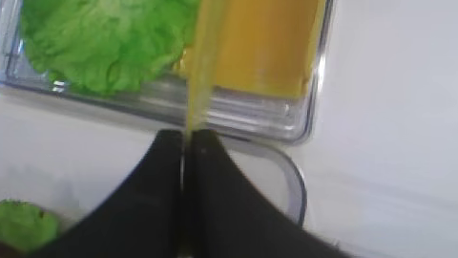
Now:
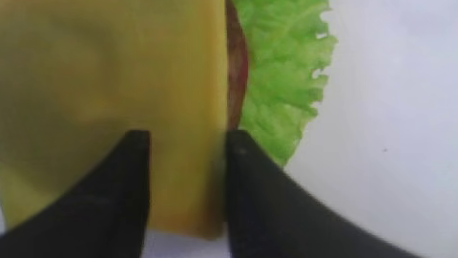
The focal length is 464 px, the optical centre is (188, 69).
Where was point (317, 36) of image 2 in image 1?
out of view
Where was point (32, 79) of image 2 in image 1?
out of view
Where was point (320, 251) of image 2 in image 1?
on the gripper
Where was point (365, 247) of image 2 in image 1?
on the gripper
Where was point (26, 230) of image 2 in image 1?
on the gripper
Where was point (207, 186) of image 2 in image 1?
out of view
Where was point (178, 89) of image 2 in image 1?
out of view
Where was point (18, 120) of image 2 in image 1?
out of view
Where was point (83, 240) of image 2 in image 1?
on the gripper
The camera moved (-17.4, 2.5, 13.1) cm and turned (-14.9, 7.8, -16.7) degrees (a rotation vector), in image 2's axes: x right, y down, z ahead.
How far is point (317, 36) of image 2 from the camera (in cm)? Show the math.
Match in image 1: out of view, so can't triangulate
Estimated depth ~ 16.2 cm
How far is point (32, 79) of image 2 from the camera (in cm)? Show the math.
Match in image 1: out of view, so can't triangulate
Estimated depth ~ 13.4 cm
